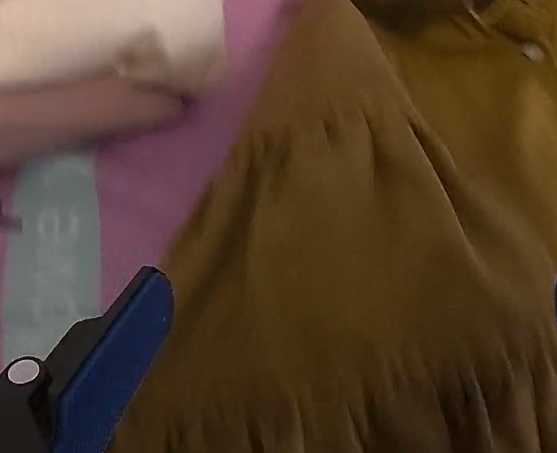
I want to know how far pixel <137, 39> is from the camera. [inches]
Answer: 7.4 inches.
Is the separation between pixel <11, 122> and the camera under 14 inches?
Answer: Yes.
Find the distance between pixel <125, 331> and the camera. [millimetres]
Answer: 95 millimetres.
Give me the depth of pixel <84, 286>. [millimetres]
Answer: 189 millimetres.
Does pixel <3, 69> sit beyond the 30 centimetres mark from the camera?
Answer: No.
